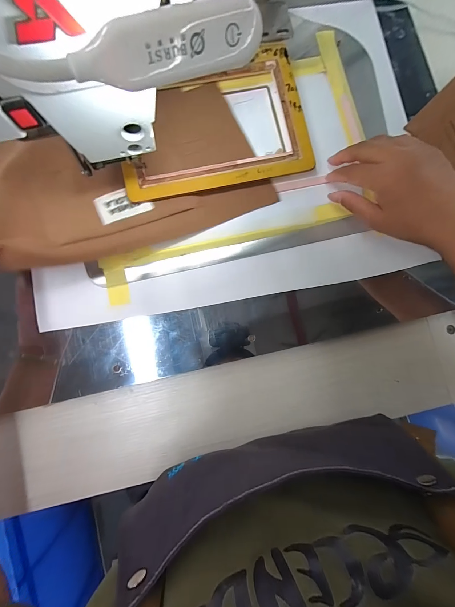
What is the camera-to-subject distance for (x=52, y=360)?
39.0 centimetres

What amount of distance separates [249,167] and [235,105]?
4.01 inches

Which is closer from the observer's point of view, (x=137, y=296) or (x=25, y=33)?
(x=25, y=33)

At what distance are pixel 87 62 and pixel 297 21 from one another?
40.2 cm

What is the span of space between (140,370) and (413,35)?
59.2 cm

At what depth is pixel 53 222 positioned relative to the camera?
11.87 inches

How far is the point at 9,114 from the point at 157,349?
0.236 m

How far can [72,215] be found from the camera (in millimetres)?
308

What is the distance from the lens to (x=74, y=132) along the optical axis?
218 millimetres

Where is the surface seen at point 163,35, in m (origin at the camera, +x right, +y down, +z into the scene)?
(-0.032, -0.136, 0.137)

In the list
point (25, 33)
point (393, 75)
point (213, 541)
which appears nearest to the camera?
point (25, 33)

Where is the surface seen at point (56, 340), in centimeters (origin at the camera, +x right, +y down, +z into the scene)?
(-24.9, 5.3, 39.4)

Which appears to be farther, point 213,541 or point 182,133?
point 182,133

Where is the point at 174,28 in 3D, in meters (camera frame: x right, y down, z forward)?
(-0.027, -0.140, 0.137)

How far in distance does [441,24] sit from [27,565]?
3.280 ft

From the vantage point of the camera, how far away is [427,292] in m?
0.369

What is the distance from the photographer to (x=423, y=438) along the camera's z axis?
238mm

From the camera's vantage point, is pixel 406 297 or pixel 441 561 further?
pixel 406 297

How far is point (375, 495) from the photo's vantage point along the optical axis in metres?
0.194

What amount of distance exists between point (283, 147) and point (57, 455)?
18.03 inches

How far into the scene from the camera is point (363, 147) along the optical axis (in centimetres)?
28.6

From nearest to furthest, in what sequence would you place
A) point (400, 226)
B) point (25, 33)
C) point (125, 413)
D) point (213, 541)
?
point (25, 33) → point (213, 541) → point (400, 226) → point (125, 413)

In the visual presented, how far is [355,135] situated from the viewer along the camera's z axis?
0.351 meters
